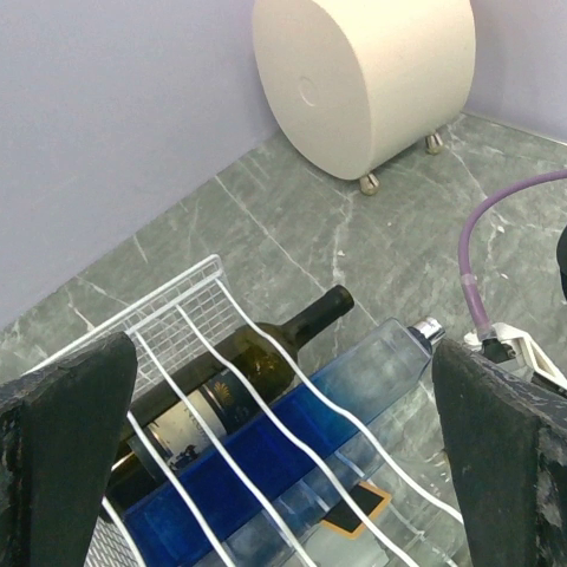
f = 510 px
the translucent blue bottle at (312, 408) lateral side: right
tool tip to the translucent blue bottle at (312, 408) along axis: 4.0 inches
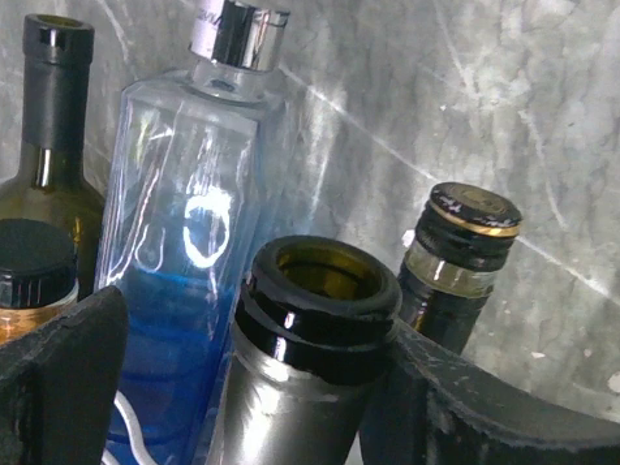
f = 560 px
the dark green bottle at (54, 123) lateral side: left
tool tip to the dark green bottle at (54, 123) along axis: 4.6 inches
